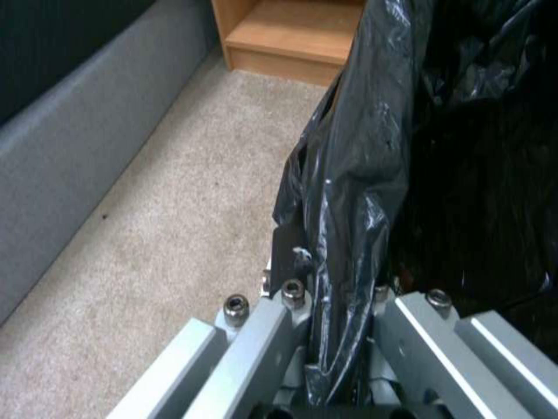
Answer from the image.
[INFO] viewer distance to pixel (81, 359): 45.0 cm
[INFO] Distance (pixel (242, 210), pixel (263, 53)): 34.6 cm
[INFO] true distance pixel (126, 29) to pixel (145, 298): 40.4 cm
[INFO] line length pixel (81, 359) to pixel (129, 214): 22.0 cm
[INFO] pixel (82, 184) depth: 55.4 cm
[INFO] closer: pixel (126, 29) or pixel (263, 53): Pixel (126, 29)
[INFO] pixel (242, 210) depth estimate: 54.2 cm
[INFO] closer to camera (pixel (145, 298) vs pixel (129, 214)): Pixel (145, 298)
